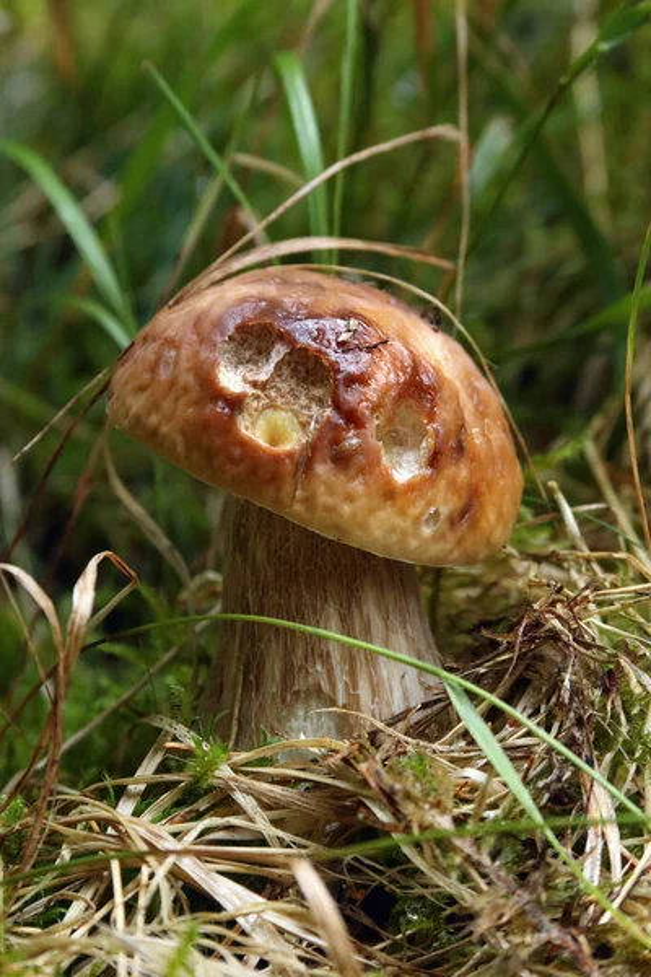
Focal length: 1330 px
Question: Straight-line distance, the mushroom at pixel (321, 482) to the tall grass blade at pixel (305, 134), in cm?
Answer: 12.7 cm.

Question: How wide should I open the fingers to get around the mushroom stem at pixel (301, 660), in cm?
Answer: 5.6 cm.

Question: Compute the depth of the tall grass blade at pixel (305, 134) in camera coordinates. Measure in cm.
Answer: 35.2 cm.

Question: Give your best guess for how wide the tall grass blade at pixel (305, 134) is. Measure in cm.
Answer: 0.6 cm.

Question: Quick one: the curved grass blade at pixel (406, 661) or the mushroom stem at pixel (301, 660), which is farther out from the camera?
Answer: The mushroom stem.

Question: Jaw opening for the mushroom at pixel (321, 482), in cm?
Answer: 9.8 cm.

